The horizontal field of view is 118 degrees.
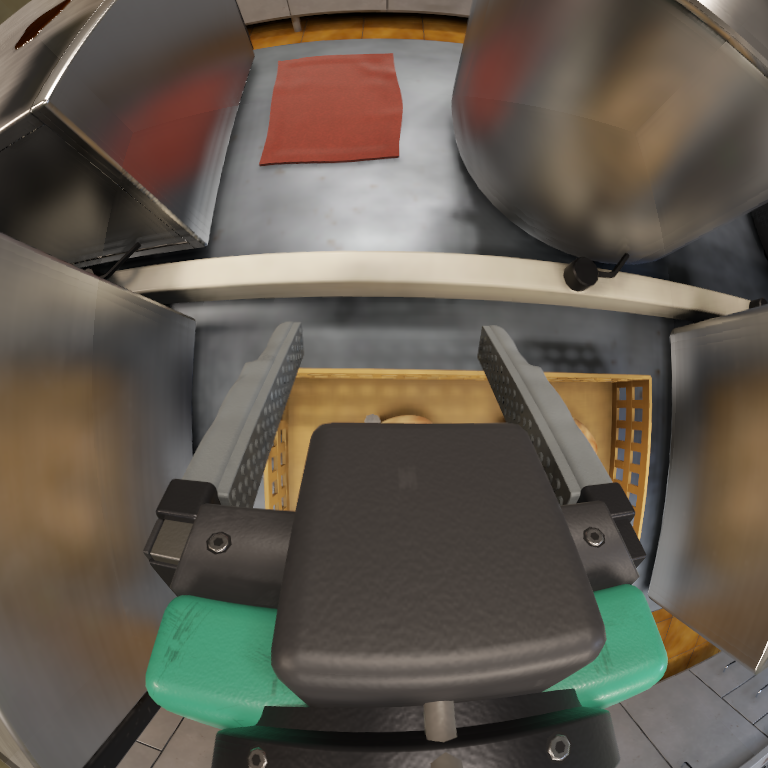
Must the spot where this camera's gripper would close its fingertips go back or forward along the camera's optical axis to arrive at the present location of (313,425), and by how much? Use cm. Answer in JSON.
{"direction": "forward", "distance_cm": 17.5}

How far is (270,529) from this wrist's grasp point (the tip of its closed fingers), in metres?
0.120

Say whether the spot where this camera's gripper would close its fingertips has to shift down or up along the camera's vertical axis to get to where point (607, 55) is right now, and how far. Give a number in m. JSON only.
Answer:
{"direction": "up", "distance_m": 0.159}

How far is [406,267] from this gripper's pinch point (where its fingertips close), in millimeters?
158

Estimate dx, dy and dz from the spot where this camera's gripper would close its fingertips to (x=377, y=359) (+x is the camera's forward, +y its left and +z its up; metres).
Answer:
(0.183, 0.010, 0.003)

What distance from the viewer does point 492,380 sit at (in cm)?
14.8

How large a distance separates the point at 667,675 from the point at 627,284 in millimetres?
2335

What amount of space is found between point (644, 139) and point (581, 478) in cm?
22.0

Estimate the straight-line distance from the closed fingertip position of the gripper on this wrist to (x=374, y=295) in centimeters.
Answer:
19.0

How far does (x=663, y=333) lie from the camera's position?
0.352 meters

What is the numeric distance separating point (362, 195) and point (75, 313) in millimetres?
295

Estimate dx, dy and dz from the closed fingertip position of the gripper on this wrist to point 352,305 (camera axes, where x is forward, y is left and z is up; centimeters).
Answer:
(18.5, 3.4, 5.5)

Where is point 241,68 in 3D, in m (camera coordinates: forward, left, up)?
(0.323, 0.179, 0.396)

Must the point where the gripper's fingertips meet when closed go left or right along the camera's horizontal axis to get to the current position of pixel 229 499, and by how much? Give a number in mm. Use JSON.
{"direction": "left", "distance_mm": 40}

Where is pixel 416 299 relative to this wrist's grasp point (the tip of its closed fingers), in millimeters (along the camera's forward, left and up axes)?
(186, -28, 62)

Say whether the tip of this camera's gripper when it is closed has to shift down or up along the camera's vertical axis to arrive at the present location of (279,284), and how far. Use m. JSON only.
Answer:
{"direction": "up", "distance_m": 0.066}

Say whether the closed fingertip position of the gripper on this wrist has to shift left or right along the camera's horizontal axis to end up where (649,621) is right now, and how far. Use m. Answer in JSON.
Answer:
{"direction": "right", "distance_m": 0.039}

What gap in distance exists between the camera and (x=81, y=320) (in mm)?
176

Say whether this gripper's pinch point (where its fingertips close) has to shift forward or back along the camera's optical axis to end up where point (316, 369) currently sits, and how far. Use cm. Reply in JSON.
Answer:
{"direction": "forward", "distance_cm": 11.3}

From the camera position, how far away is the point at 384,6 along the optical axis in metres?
1.126
